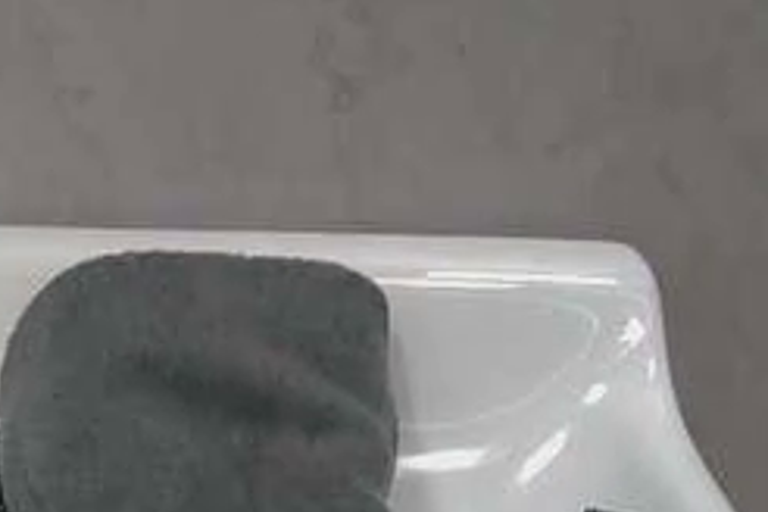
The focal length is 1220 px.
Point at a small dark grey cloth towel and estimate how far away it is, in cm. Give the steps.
Pixel: (195, 401)
Opposite edges: (1, 444), (394, 444)
Apparent size = 394 - 1 = 393 px
True size ≈ 7.7 cm
Distance = focal length * true size / apparent size = 1220 * 7.7 / 393 = 23.9 cm
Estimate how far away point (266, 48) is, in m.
0.291
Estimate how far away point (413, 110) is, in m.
0.298
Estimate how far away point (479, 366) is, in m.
0.282
